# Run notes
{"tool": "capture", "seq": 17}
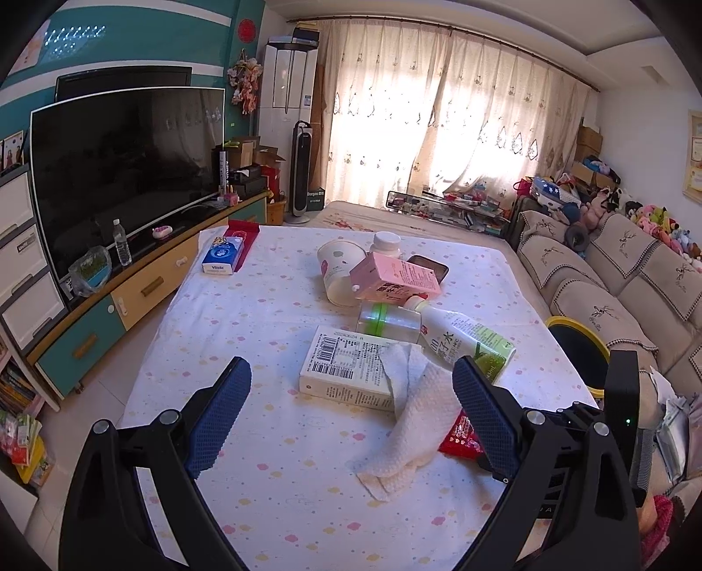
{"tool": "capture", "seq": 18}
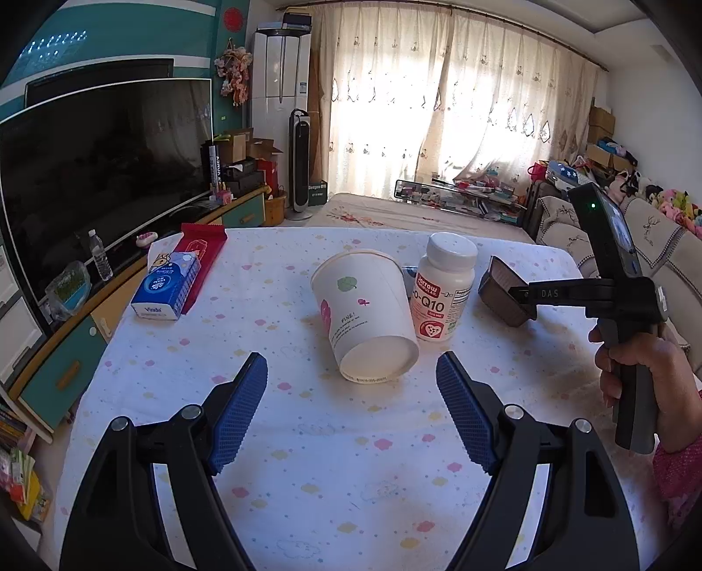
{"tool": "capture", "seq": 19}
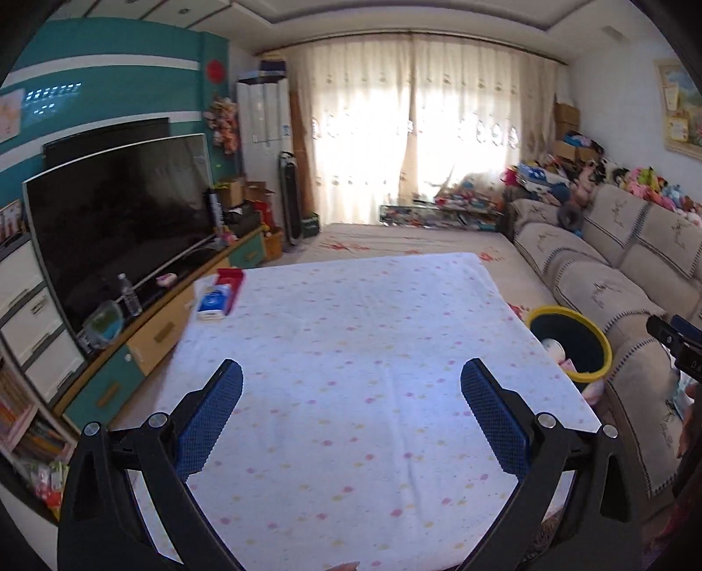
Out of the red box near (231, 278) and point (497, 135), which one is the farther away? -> point (497, 135)
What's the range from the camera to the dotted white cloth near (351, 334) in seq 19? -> 15.2 inches
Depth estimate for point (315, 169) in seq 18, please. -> 99.0 inches
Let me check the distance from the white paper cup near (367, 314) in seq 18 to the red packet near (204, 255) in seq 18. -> 8.6 inches
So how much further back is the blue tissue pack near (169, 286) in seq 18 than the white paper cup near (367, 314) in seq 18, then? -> 1.9 inches
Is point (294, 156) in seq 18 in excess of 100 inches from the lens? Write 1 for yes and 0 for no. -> 0
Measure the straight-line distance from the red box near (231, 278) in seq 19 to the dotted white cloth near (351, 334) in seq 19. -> 11.0 inches
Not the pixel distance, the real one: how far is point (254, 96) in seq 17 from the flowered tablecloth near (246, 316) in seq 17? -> 95.4 inches
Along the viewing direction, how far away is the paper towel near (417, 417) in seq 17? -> 8.0 inches
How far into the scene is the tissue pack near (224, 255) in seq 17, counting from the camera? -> 15.8 inches
